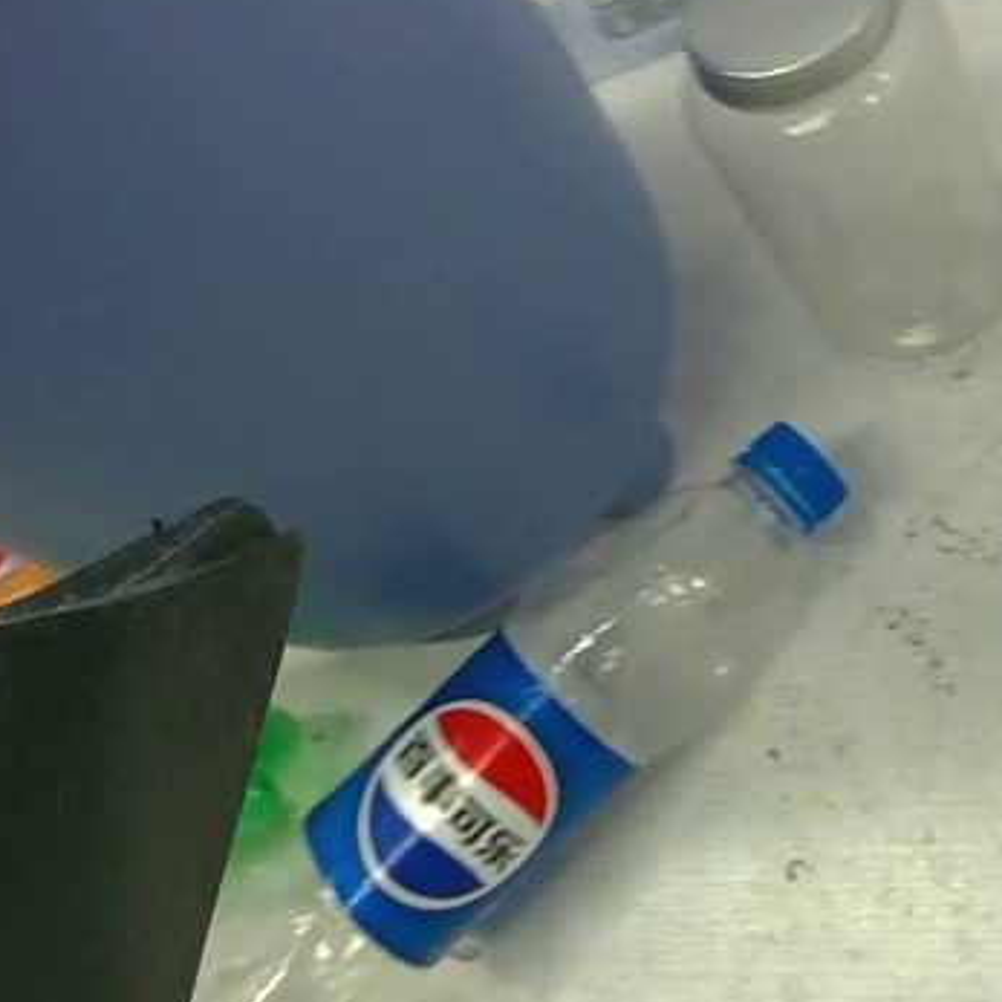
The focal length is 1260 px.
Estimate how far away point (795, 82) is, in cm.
29.6
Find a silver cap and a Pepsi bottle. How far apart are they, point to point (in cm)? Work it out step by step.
Silver cap: pixel (786, 21), depth ≈ 30.1 cm
Pepsi bottle: pixel (616, 665), depth ≈ 33.4 cm
Gap across the image ≈ 16.8 cm
Depth gap = 33.4 − 30.1 = 3.3 cm
Straight-line distance = √(gap across the image² + depth gap²) = √(16.8² + 3.3²) = 17.1 cm
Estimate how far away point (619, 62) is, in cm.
50.2
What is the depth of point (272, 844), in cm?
37.7
